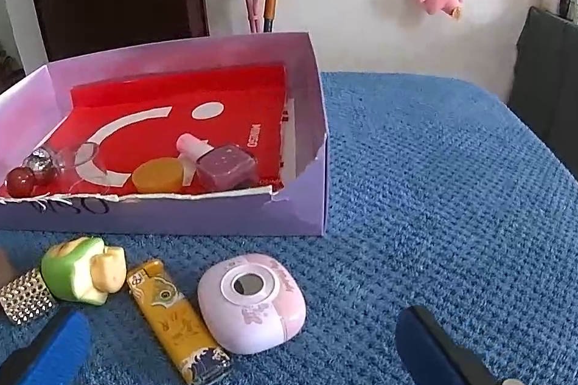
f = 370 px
camera to the pink case distance pls
[mm] Use a full sentence.
In camera coordinates, the pink case has a depth of 159 millimetres.
Tell me the width of the pink case in the real world. [mm] Use a full sentence.
Side to side, the width of the pink case is about 46 millimetres.
Please tell me the depth of the nail polish bottle as seen from the camera. [mm] Use a full sentence.
The distance from the camera to the nail polish bottle comes out to 252 millimetres.
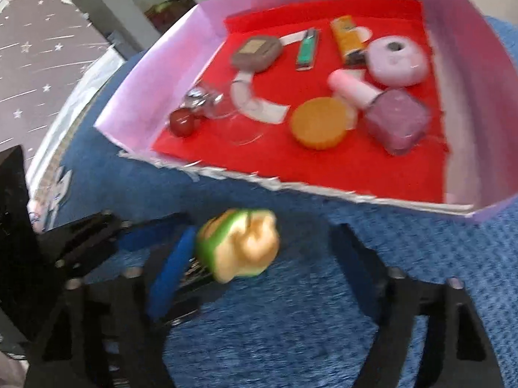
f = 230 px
camera to the cloth seen at 290,328 distance pls
[mm] Use a full sentence.
In camera coordinates, the cloth seen at 290,328 has a depth of 103 millimetres.
Tell me the width of the orange disc in the real world. [mm] Use a full sentence.
Side to side, the width of the orange disc is about 38 millimetres.
Please tell me the depth of the orange disc as seen from the camera. [mm] Use a full sentence.
The distance from the camera to the orange disc comes out to 139 millimetres.
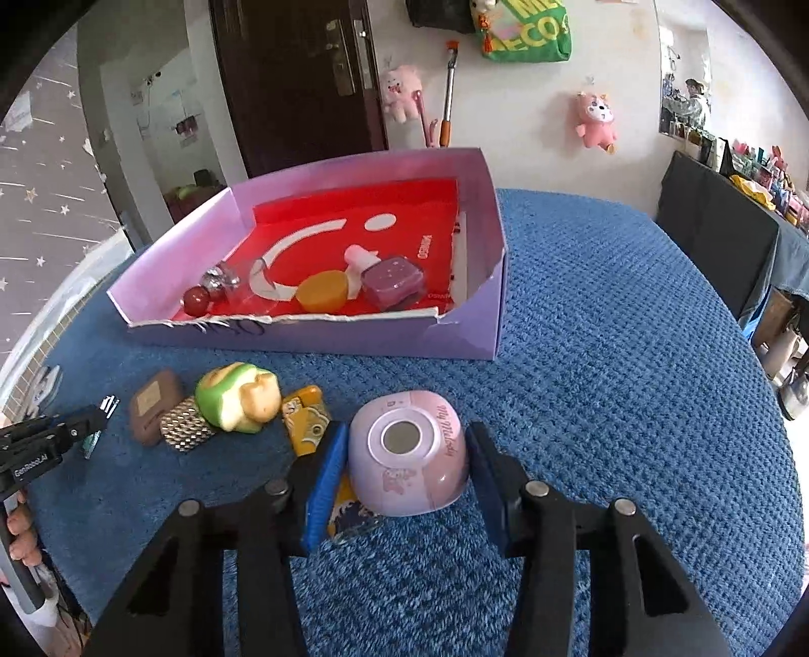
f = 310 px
camera to the pink-walled box distance pls
[mm] Use a full sentence.
In camera coordinates, the pink-walled box has a depth of 222 millimetres.
Tell me the width of the round pink case in the real world. [mm] Use a full sentence.
Side to side, the width of the round pink case is about 44 millimetres.
Please tell me the depth of the blue cloth as seen from the camera. [mm] Use a full sentence.
The distance from the camera to the blue cloth comes out to 143 millimetres.
